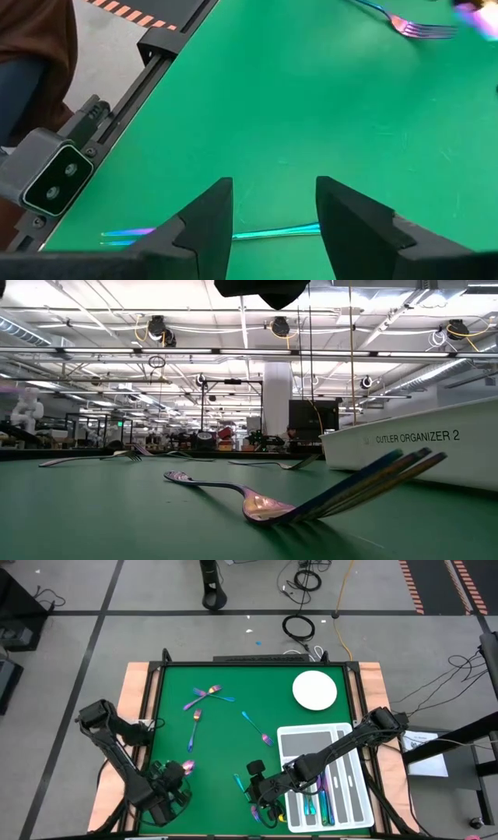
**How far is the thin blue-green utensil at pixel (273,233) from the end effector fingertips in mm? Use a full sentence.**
The separation between the fingertips and the thin blue-green utensil at pixel (273,233) measures 121 millimeters.

